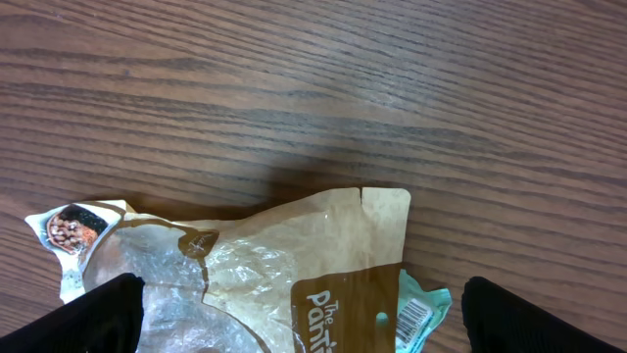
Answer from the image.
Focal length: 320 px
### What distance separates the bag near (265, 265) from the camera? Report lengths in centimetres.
15.7 centimetres

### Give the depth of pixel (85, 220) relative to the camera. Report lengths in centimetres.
19.1 centimetres

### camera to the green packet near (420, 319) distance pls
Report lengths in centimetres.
18.7 centimetres

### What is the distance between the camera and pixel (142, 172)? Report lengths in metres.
0.202 metres

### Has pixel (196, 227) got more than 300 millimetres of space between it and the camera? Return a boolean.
false

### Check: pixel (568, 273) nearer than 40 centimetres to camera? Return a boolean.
true

